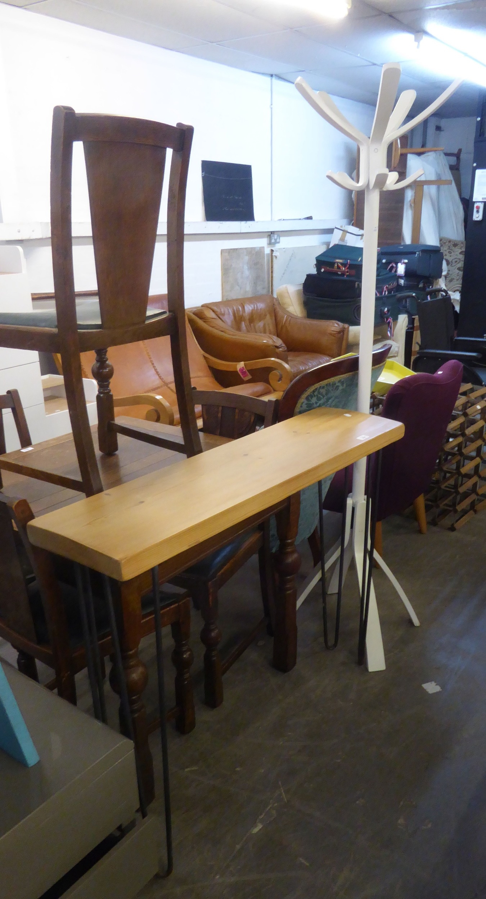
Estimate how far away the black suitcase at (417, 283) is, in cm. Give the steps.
Endpoints: (397, 278), (437, 279)
Real span ≈ 37.0 cm
Span in pixels = √((437 − 397)² + (279 − 278)²) = 40 px
Focal length ≈ 620 px
Distance = focal length × real span ÷ span in pixels = 620 × 37.0 ÷ 40 = 573.5 cm
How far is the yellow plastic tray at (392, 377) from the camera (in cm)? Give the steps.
Endpoints: (396, 361), (379, 395)
Real span ≈ 19.5 cm
Span in pixels = √((396 − 379)² + (395 − 361)²) = 38 px
Distance = focal length × real span ÷ span in pixels = 620 × 19.5 ÷ 38 = 318.2 cm
